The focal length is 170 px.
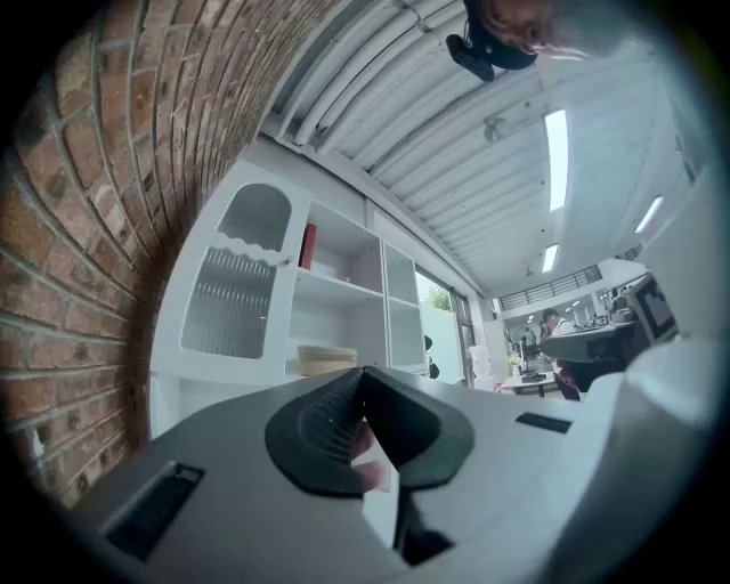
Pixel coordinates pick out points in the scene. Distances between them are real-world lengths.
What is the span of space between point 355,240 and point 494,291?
5075 mm

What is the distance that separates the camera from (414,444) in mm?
63

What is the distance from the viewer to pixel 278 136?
773 millimetres

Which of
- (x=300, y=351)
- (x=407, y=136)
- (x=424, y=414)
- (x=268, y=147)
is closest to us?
(x=424, y=414)

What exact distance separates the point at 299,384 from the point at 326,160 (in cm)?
151.6

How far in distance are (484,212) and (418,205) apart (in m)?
0.929

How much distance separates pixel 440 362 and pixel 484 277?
2.534 metres

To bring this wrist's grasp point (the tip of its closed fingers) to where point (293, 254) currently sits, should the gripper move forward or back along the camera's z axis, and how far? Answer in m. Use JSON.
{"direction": "forward", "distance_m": 0.371}

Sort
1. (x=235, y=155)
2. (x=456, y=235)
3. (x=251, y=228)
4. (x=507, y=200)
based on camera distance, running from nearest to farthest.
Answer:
(x=251, y=228) → (x=235, y=155) → (x=507, y=200) → (x=456, y=235)

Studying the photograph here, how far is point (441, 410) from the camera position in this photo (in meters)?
0.060

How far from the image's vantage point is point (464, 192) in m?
1.611

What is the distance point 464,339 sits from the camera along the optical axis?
3.268 m

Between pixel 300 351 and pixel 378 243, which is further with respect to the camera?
pixel 378 243

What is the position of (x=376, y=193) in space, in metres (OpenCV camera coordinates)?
(0.117, -0.890, 1.487)

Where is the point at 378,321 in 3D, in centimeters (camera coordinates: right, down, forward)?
(5.8, 13.9, 72.2)

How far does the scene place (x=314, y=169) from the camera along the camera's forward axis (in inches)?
46.18

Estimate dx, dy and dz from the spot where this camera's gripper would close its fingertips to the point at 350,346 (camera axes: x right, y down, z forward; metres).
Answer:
(-0.075, 0.229, 0.704)

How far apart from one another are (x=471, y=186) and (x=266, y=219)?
2019 mm

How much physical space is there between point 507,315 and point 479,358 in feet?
10.563

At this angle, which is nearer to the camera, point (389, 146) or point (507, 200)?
point (389, 146)

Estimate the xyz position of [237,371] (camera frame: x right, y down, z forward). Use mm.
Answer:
(-272, 179, 301)

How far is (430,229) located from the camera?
2.222 m

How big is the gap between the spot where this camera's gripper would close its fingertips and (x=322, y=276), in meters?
0.474

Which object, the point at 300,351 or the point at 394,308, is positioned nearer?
the point at 300,351

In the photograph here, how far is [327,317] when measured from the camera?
79.9 centimetres

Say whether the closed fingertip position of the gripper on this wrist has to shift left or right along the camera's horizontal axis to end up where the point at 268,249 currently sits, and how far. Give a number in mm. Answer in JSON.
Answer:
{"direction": "left", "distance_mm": 273}

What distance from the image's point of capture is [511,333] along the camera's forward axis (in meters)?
4.184
